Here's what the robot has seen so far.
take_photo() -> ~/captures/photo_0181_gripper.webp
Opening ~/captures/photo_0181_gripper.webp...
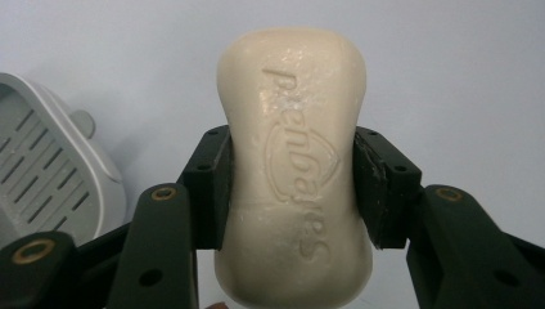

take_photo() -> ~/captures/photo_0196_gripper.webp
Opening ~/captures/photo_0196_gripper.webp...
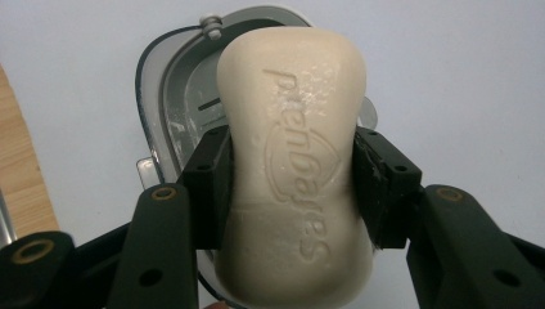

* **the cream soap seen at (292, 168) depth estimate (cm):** 8.9
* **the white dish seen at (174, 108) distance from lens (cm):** 13.6
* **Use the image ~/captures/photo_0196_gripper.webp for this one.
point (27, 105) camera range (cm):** 16.2
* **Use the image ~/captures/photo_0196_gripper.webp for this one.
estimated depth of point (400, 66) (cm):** 17.0
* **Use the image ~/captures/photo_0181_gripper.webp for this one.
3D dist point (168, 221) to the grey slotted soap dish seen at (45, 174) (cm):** 15.7
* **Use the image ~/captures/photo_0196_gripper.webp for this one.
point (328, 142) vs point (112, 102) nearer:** point (328, 142)
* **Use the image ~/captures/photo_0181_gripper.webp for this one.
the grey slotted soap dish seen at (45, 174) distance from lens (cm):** 17.0
